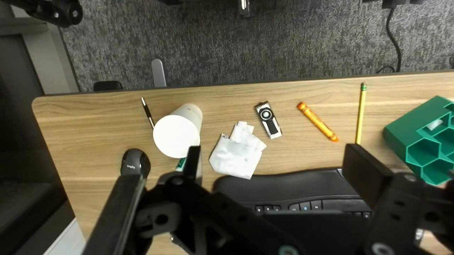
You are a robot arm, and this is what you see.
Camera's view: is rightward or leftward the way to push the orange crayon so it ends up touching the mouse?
leftward
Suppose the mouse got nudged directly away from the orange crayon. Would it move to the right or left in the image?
left
